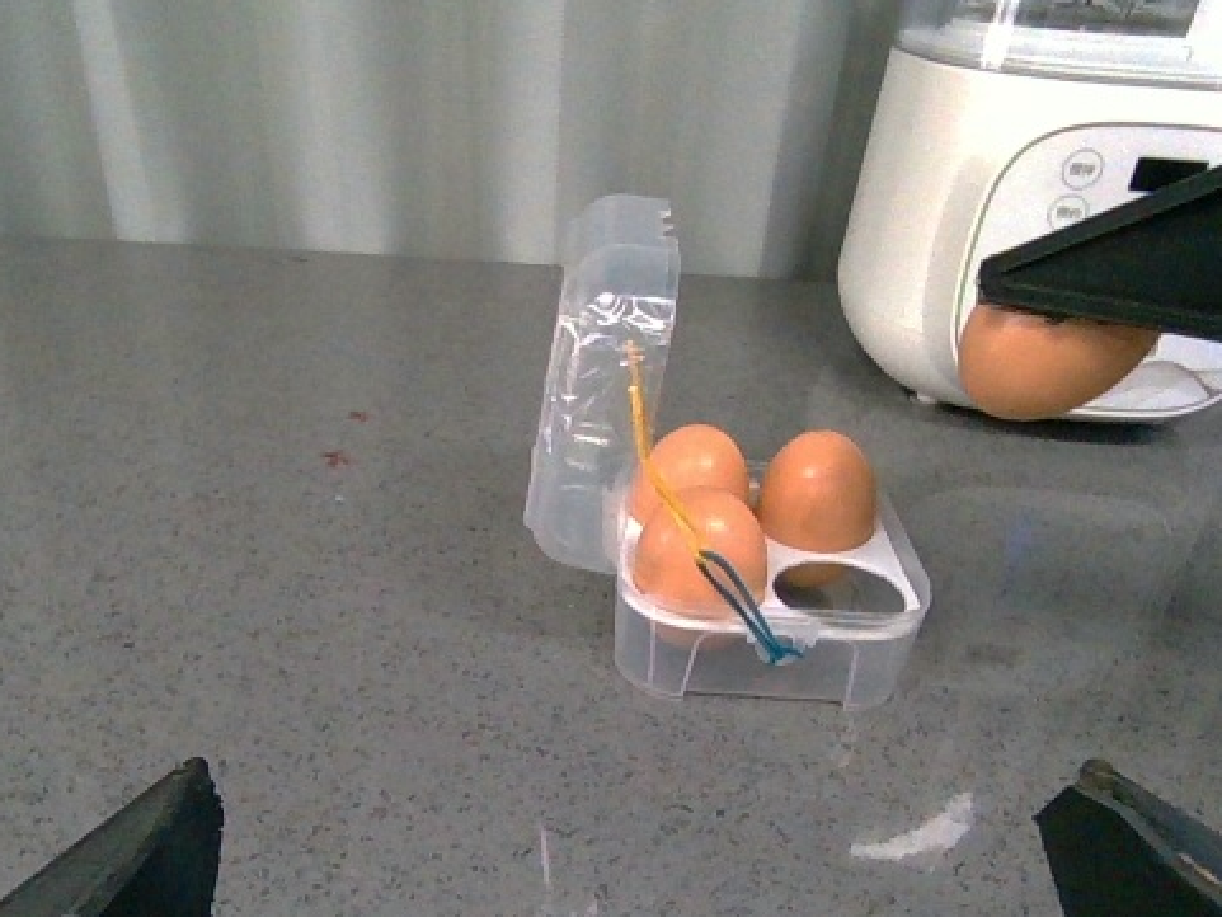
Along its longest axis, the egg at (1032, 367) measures 36 millimetres.
